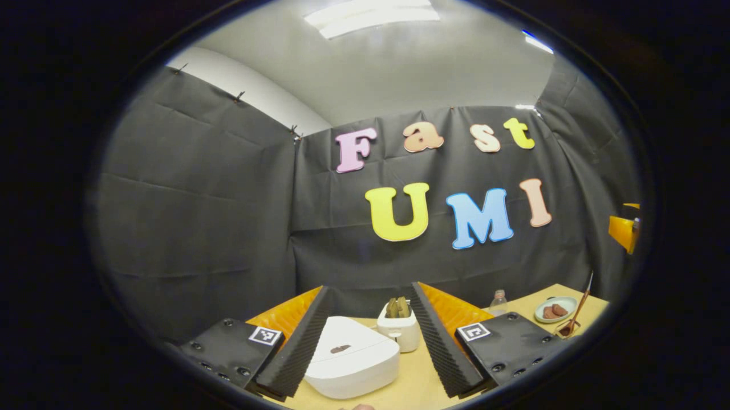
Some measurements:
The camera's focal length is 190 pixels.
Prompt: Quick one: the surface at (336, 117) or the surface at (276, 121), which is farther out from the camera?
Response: The surface at (336, 117) lies farther out.

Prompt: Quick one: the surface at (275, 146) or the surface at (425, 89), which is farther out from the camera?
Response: The surface at (425, 89) lies farther out.

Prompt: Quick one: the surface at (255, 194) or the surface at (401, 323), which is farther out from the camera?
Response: The surface at (255, 194) lies farther out.

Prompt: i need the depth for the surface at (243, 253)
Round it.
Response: Maybe 80 centimetres.

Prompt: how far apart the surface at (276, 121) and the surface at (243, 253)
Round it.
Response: That's roughly 119 centimetres.

